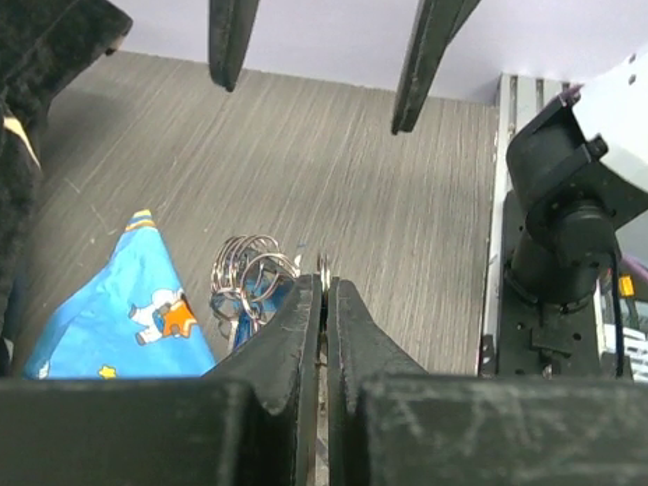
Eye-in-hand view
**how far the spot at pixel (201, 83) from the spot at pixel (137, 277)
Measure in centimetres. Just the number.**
30

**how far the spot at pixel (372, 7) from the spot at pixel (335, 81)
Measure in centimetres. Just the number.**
10

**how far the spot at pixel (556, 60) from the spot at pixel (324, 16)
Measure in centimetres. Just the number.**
28

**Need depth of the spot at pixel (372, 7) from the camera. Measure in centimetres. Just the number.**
63

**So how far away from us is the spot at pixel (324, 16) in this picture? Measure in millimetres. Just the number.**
653

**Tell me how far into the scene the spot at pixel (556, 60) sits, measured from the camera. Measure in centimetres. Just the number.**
62

